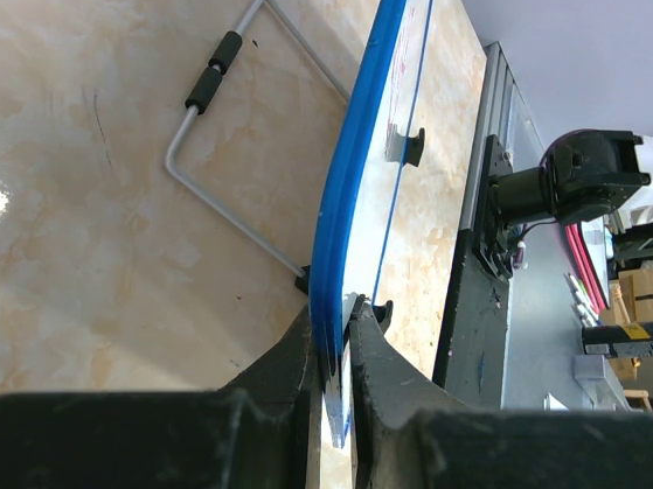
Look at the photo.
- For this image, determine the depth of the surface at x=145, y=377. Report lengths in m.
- around 0.19 m
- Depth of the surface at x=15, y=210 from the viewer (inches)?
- around 6 in
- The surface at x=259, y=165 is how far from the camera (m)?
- around 0.26 m
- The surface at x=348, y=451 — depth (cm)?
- around 28 cm
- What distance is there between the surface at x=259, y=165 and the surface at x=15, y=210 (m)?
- around 0.13 m
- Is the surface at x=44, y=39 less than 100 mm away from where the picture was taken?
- no
